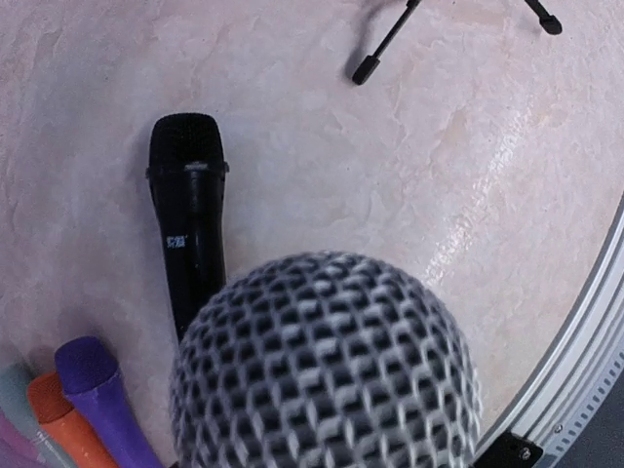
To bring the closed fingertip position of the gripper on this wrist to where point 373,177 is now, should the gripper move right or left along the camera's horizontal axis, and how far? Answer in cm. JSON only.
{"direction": "right", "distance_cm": 3.9}

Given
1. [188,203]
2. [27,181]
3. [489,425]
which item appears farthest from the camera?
[489,425]

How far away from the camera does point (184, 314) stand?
7.37 inches

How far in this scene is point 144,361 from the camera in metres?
0.23

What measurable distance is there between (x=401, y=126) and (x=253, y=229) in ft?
0.40

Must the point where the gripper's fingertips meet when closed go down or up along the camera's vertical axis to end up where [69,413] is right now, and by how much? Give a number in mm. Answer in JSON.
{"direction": "down", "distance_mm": 83}

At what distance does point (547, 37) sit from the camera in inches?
8.65

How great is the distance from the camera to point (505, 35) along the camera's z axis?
8.60 inches

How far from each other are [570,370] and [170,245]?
352mm

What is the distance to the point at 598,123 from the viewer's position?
0.23 metres

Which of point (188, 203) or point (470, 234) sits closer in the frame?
point (188, 203)

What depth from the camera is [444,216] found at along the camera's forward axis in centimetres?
22.8

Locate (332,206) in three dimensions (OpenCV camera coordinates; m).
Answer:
(0.013, -0.019, 0.224)

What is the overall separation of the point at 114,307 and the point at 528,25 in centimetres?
40.8

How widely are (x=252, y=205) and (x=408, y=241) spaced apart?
0.350ft

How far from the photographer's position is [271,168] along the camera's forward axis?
22.0 centimetres

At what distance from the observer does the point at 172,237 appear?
181 millimetres

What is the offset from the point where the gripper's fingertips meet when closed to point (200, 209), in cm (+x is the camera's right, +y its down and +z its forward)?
(-6.3, -6.5, 8.6)

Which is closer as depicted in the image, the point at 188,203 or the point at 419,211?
the point at 188,203

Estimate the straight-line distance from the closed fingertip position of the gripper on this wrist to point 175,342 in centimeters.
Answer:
16.7

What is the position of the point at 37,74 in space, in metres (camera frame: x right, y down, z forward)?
(-0.234, -0.136, 0.204)

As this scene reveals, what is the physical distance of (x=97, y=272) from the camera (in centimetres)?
22.0

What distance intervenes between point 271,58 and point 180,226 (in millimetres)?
129

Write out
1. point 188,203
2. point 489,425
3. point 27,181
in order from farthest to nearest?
point 489,425
point 27,181
point 188,203

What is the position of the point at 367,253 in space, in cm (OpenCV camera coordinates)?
(3.6, 1.3, 22.7)

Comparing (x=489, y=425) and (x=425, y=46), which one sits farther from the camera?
(x=489, y=425)

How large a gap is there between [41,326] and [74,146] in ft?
0.50
